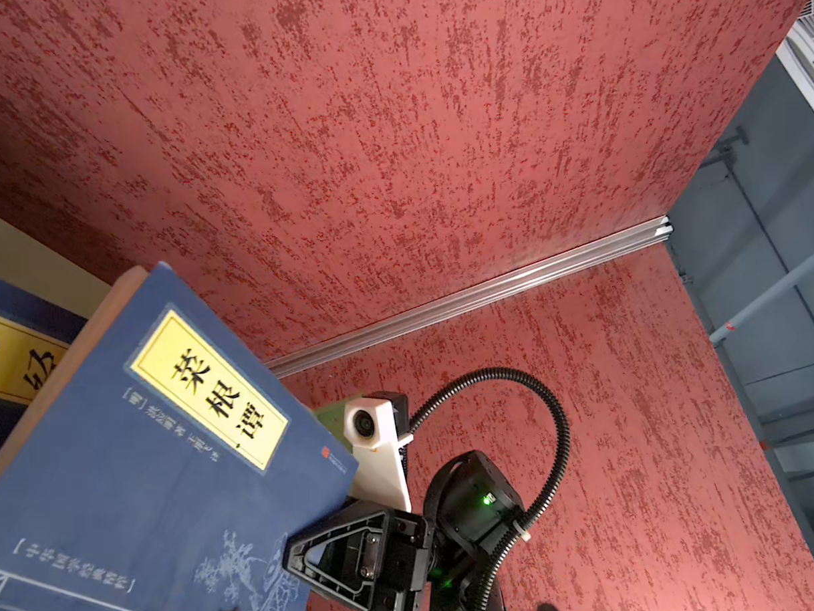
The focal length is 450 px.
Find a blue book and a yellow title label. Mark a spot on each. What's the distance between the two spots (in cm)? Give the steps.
Blue book: at (158, 472), depth: about 19.4 cm
Yellow title label: at (180, 364), depth: about 19.8 cm
Difference across the image: about 4.5 cm
Depth difference = 19.8 - 19.4 = 0.4 cm
Total distance = sqrt(difference across the image^2 + depth difference^2) = sqrt(4.5^2 + 0.4^2) = 4.5 cm
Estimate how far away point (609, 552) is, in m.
0.794
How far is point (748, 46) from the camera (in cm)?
50.1
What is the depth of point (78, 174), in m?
0.448
